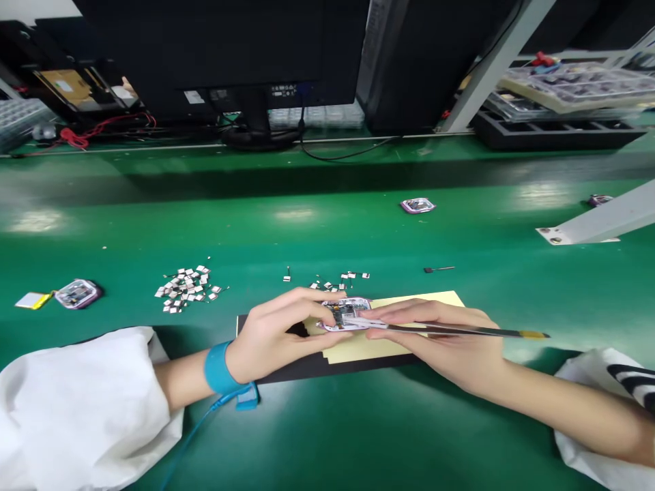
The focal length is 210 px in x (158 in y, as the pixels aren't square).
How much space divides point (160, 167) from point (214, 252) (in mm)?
541

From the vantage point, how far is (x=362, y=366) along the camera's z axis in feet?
0.711

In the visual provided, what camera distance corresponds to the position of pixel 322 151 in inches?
22.53

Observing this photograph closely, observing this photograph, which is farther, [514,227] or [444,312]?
[514,227]

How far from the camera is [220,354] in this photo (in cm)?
17.2

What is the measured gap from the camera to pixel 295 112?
0.528 metres

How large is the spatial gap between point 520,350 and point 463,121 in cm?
61.8

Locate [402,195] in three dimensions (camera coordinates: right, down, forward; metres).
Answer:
(0.147, -0.134, 0.449)

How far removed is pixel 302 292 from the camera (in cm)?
18.2

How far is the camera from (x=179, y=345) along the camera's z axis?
21.4 cm

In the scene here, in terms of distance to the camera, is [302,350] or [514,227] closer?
[302,350]

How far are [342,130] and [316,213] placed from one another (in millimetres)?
389

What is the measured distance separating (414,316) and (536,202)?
43.7 centimetres

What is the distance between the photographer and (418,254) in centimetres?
31.2

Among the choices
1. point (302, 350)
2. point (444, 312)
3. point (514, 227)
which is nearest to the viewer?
point (444, 312)

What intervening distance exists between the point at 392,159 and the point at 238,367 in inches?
21.58

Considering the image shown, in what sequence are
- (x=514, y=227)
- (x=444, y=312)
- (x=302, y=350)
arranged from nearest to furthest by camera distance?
(x=444, y=312), (x=302, y=350), (x=514, y=227)

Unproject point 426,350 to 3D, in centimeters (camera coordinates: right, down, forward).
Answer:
(7.3, 10.4, 16.4)

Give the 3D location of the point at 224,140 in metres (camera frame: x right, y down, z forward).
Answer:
(-0.263, -0.356, 0.524)

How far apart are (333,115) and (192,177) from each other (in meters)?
0.435

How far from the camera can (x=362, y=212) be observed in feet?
1.248

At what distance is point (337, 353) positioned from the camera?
21.6 cm
